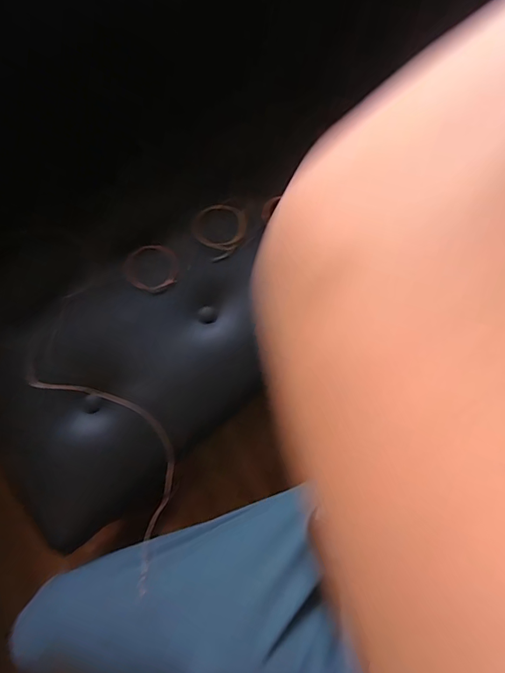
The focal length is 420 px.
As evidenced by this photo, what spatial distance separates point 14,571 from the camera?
40.09 inches

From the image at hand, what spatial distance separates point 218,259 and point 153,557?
0.336 meters

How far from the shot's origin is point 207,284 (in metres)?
0.499

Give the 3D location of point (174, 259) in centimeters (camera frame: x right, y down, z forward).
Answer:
(-9.4, -9.2, 50.3)

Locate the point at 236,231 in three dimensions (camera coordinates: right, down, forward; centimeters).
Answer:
(-2.0, -12.7, 51.0)

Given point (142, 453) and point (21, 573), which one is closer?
point (142, 453)

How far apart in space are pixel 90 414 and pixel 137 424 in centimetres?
5.3

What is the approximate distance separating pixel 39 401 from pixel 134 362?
0.356 ft

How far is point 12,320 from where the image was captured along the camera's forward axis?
1.727ft

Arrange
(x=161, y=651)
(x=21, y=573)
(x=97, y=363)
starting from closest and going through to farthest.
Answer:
(x=161, y=651)
(x=97, y=363)
(x=21, y=573)

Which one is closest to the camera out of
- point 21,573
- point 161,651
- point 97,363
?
point 161,651

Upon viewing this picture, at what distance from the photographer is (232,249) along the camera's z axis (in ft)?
1.652

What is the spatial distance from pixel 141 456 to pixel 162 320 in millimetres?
160

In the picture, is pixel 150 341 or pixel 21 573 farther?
pixel 21 573

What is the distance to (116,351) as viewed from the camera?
47.5 centimetres

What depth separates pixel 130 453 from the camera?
0.487m

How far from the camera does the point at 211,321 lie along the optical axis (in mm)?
496

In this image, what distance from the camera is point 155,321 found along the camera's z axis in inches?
19.11

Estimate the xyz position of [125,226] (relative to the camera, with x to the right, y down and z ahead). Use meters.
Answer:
(-0.161, -0.140, 0.535)

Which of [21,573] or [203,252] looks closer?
[203,252]

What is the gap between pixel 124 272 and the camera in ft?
1.643

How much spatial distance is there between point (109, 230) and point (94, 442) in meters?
0.259
